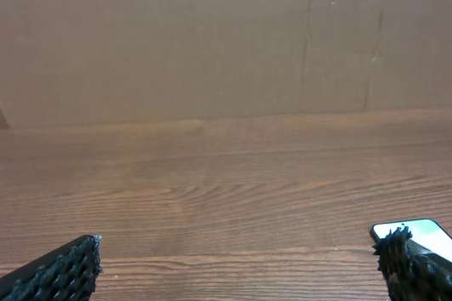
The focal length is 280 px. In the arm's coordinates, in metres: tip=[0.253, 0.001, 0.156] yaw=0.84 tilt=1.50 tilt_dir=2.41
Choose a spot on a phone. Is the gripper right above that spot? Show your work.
Phone: pixel (430, 236)
Going straight down, the gripper lands: below the image
Error right in the image ≈ 0.210 m
Error up in the image ≈ 0.144 m
Image right, in the arm's axes = (cos(yaw), sin(yaw)) = (cos(0.84), sin(0.84)) = (0.667, 0.745)
Image up, in the arm's axes = (-sin(yaw), cos(yaw)) = (-0.745, 0.667)
Move = error right * image right + error up * image up = 0.210 * (0.667, 0.745) + 0.144 * (-0.745, 0.667) = (0.033, 0.252) m
Goal = tip + move = (0.253, 0.001) + (0.033, 0.252) = (0.286, 0.253) m
Distance to move = sqrt(0.033^2 + 0.252^2) = 0.254 m
Lined up (within 0.02 m)? 0.254 >= 0.02, so no
